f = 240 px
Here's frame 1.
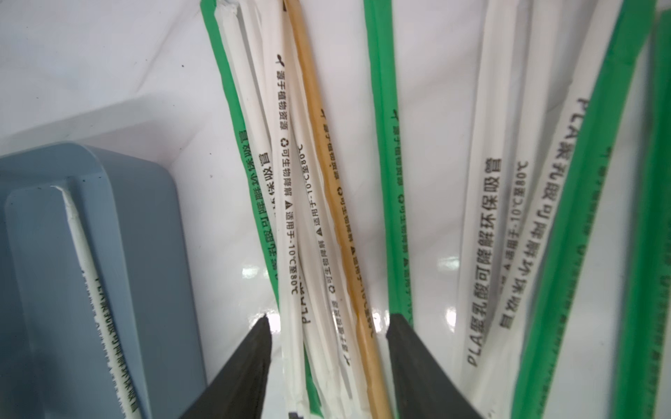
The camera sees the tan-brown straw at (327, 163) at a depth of 120 millimeters.
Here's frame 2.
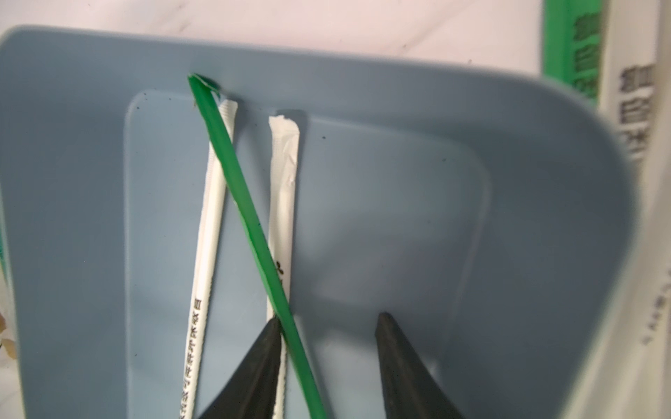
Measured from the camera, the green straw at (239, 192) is 88 millimeters away.
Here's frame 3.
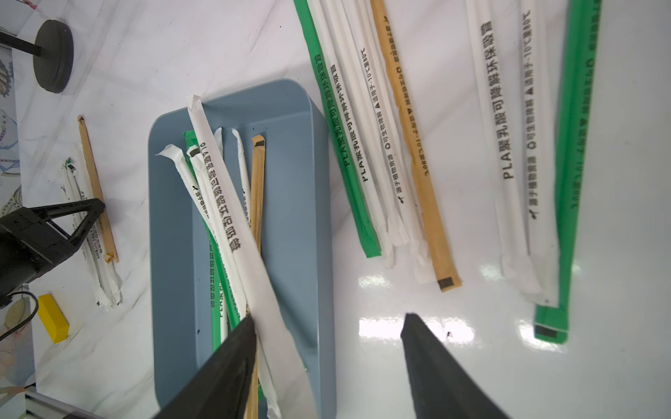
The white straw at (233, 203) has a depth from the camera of 112 millimeters.
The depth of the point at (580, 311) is 130 millimeters.
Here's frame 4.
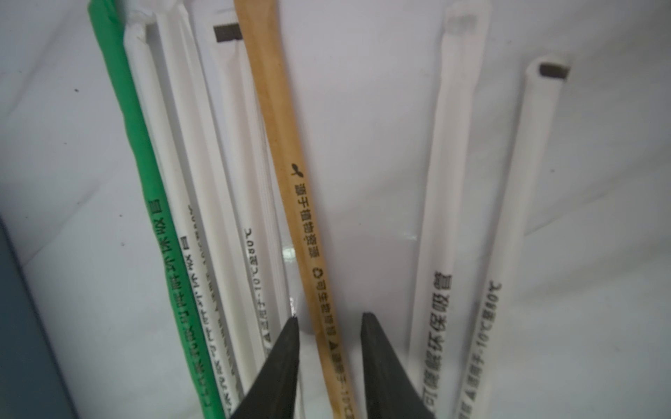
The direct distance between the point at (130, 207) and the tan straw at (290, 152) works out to 74 millimeters.
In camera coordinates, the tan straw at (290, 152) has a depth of 86 millimeters.
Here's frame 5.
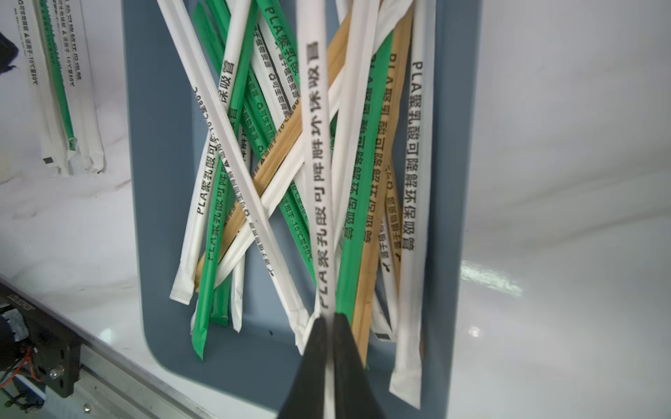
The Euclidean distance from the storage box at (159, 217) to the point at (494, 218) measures 205 millimeters.
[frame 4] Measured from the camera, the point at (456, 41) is 77 millimeters away.
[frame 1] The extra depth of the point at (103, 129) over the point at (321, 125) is 41 millimeters.
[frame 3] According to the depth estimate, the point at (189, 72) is 271 millimeters from the camera.
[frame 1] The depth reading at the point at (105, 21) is 154 millimeters.
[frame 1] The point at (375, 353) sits 123 millimeters from the camera.
